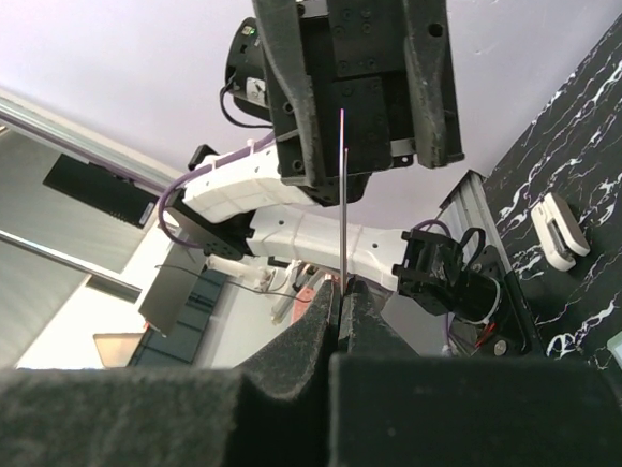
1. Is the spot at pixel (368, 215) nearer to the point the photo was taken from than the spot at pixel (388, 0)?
no
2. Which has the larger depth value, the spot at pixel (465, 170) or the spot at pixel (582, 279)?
the spot at pixel (465, 170)
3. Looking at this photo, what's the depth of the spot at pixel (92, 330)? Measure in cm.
285.1 centimetres
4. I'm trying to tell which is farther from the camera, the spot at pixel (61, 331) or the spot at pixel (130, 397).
the spot at pixel (61, 331)
